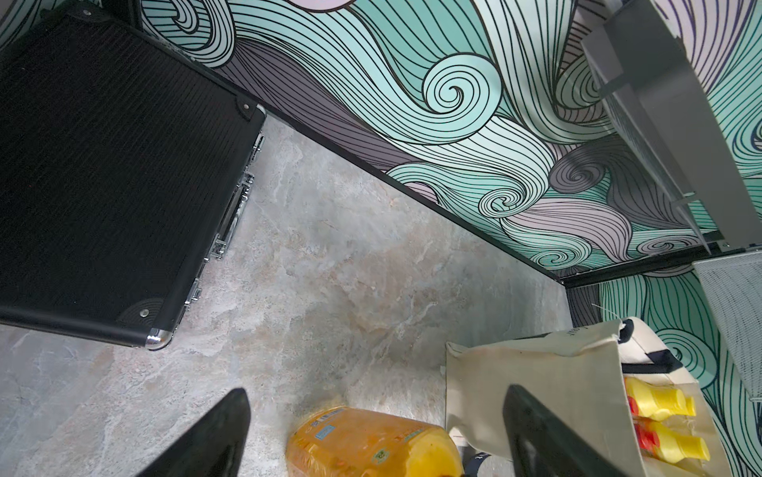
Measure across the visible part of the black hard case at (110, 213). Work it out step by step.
Physical size ≈ 31.0 cm
Edge pixels: (88, 339), (143, 33)
Apparent size = √((143 − 88)² + (339 − 33)²) = 311 px
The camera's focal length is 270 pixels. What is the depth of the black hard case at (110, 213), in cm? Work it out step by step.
Depth = focal length × physical size / apparent size = 270 × 31.0 / 311 = 26.9 cm
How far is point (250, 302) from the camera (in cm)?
33.6
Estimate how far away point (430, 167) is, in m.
0.557
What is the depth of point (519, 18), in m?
0.336
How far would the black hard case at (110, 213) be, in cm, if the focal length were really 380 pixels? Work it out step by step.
Depth = focal length × physical size / apparent size = 380 × 31.0 / 311 = 37.9 cm
